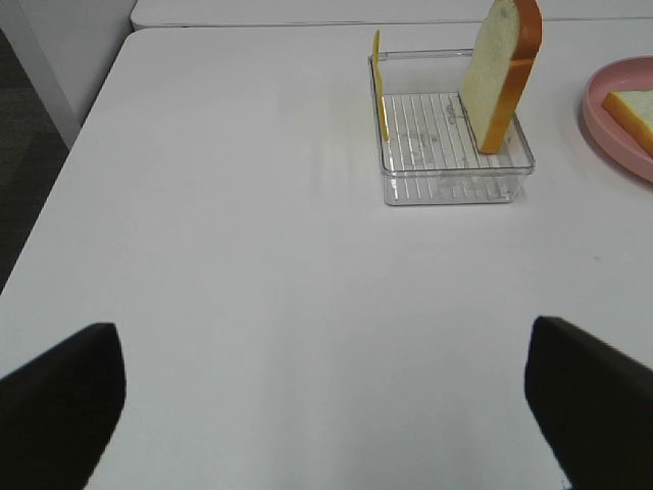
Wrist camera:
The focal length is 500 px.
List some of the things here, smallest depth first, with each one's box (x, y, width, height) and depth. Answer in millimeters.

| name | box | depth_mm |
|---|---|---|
| bread slice | [460, 0, 82, 153] | 450 |
| bread slice | [603, 90, 50, 66] | 521 |
| pink plate | [583, 56, 70, 126] | 575 |

